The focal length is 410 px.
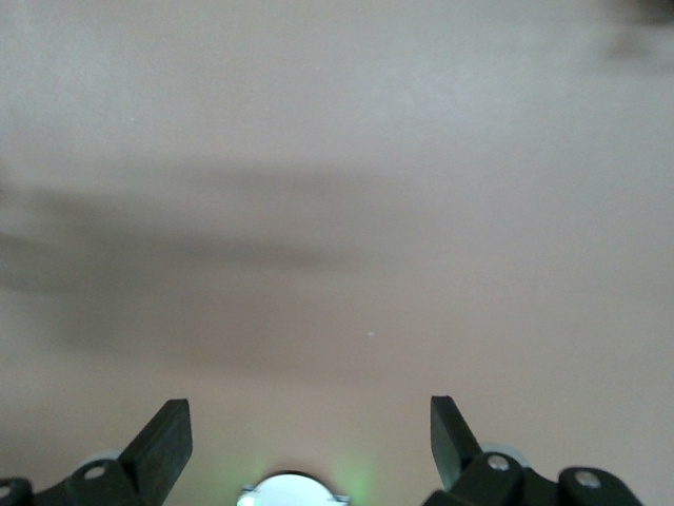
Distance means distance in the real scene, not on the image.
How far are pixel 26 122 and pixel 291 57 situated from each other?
37.4 centimetres

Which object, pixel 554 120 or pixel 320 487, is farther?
pixel 320 487

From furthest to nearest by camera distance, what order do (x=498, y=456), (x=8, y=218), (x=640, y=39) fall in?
(x=8, y=218)
(x=640, y=39)
(x=498, y=456)

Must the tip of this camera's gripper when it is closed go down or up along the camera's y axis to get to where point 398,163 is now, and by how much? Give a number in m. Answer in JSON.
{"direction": "up", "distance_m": 0.177}

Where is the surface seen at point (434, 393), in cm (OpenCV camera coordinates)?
(14.7, 21.5, 62.9)

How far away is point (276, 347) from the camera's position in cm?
62.5

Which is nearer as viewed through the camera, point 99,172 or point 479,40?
point 479,40

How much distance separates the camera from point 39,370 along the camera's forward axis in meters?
0.674

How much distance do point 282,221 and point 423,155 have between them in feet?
0.683

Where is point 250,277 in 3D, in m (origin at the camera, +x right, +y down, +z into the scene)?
(-0.130, 0.034, 0.593)

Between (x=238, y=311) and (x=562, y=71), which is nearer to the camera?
(x=562, y=71)

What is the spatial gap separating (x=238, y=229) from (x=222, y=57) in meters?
0.221

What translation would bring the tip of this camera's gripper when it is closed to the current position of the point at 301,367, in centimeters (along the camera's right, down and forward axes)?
(-4.8, 11.5, 46.9)

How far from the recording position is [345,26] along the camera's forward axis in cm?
48.4

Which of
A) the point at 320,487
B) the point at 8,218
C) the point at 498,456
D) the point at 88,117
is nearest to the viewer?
the point at 498,456

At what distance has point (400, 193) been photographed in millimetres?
540

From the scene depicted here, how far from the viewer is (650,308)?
1.841 ft

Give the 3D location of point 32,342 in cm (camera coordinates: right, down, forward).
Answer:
(-50.1, 14.2, 65.8)

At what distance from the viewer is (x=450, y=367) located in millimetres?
613

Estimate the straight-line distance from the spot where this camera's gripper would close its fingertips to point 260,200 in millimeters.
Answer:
427

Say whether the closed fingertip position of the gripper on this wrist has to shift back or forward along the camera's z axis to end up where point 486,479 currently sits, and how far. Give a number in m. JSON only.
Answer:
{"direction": "back", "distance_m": 0.066}

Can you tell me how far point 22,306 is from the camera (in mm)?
637

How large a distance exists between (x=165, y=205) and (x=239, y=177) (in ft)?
0.379

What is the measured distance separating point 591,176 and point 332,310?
1.269 feet

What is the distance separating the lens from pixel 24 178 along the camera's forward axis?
573 mm

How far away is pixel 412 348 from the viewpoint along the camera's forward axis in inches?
23.93

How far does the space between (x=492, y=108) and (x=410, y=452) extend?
538 mm
